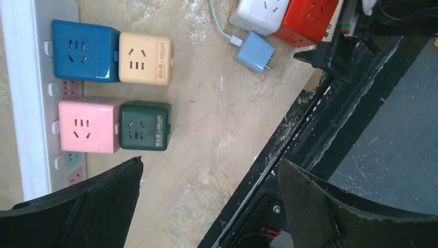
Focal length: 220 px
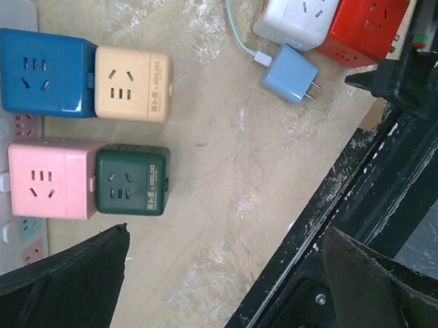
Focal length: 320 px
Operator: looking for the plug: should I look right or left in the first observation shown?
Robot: left
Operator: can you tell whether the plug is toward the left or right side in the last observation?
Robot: left
